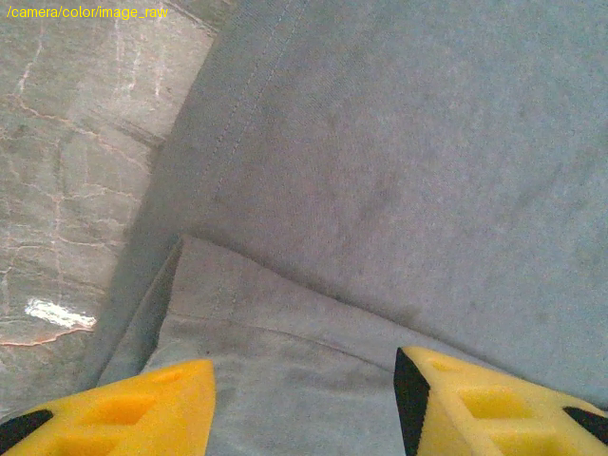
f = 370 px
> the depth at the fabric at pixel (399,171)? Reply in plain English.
15.3 cm from the camera.
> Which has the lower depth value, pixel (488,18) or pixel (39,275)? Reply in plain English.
The closer one is pixel (39,275).
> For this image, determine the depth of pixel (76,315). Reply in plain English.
It's 13.1 cm away.
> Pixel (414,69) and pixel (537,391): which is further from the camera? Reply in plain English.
That's pixel (414,69).
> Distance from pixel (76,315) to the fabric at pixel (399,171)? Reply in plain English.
Best guess: 13.3 cm.
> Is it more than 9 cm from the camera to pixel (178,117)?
yes
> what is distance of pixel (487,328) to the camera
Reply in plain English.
Roughly 17.9 cm.
